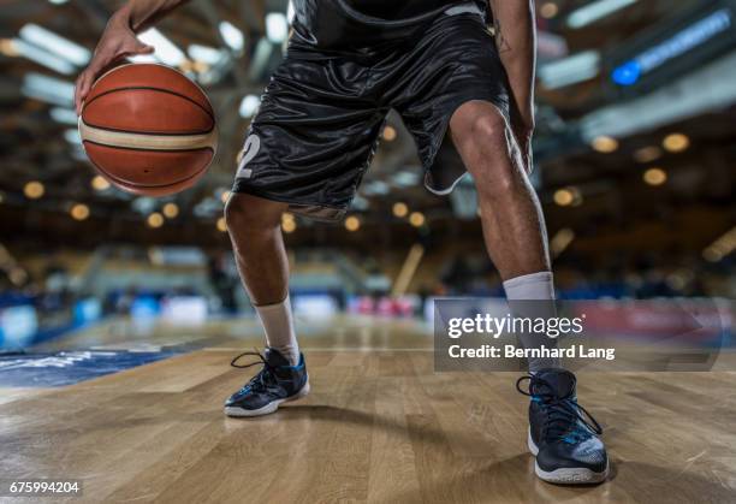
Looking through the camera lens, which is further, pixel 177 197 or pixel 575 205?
pixel 177 197

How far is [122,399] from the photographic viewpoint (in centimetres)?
157

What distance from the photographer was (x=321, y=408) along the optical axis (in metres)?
1.47

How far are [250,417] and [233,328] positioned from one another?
5342 mm

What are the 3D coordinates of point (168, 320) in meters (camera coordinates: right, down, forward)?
(-4.10, 1.41, 9.84)

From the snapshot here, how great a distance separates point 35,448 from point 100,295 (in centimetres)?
2465

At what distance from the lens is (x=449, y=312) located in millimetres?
6574

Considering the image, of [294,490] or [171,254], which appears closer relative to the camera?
[294,490]

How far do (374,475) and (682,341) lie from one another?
4.69m

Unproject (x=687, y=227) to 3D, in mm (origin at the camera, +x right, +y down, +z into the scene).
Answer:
(8784, -662, 13148)

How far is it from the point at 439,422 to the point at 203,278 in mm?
26627

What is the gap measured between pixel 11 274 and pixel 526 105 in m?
23.7

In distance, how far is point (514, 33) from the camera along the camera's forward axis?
122 centimetres

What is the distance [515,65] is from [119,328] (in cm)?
690

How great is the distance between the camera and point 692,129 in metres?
11.1

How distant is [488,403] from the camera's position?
154cm

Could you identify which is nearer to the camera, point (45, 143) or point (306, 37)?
point (306, 37)

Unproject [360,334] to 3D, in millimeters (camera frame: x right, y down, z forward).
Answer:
(-87, 928, 5348)

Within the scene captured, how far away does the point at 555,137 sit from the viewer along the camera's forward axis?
1249 cm

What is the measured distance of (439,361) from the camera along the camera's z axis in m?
2.56

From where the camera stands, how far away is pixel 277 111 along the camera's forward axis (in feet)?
4.55

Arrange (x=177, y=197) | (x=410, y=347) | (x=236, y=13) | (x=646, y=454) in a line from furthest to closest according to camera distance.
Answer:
(x=177, y=197) → (x=236, y=13) → (x=410, y=347) → (x=646, y=454)

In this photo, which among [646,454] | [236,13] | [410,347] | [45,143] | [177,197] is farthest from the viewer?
[177,197]
